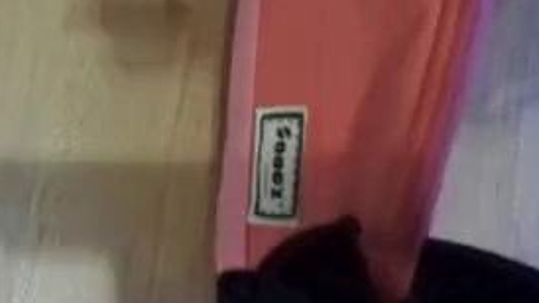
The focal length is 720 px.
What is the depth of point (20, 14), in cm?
25.9
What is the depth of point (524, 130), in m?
0.286
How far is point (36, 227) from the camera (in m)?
0.253
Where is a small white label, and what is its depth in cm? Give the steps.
Position in the image: (280, 164)
Endpoints: (274, 224), (281, 106)
Size in the image = sqrt((281 - 274)**2 + (224 - 106)**2) = 118 px
True size ~ 3.4 cm
Distance = focal length * true size / size in the image = 720 * 3.4 / 118 = 20.7 cm
